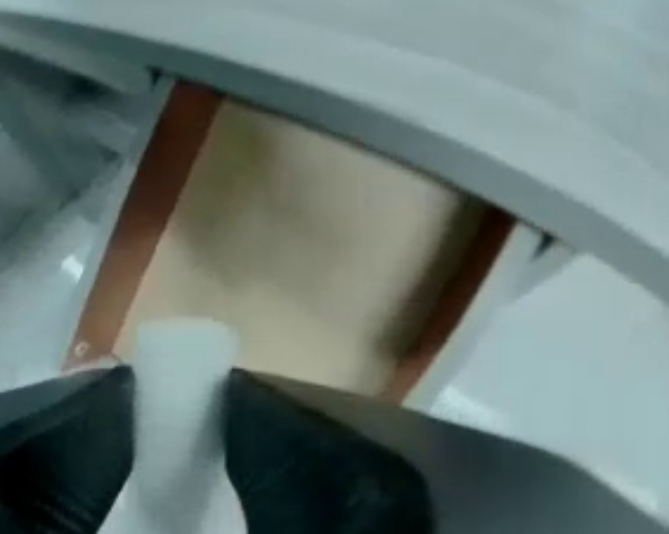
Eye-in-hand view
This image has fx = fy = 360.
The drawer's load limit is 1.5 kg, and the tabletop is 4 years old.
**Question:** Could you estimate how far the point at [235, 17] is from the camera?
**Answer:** 7.4 centimetres

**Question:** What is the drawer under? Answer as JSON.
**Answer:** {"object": "drawer", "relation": "under", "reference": "tabletop"}

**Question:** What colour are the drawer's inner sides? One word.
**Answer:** Brown

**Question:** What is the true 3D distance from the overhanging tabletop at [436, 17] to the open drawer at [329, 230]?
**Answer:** 13.6 centimetres

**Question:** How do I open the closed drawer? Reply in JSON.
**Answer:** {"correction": "the drawer is already open"}

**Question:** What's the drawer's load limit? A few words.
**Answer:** 1.5 kg

